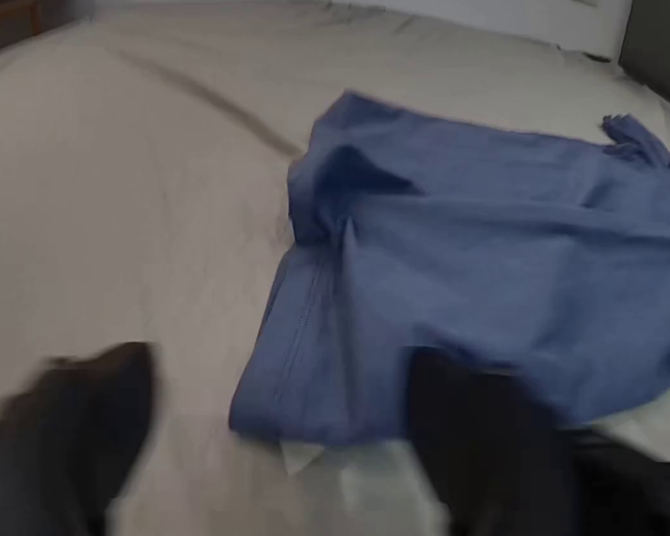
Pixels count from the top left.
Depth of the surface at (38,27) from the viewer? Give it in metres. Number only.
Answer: 0.72
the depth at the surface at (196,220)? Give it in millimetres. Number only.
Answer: 233
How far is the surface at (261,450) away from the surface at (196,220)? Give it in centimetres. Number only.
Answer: 15
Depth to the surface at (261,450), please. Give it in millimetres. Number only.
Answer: 146
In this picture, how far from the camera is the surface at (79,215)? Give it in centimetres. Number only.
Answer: 22
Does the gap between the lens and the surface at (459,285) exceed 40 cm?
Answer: no
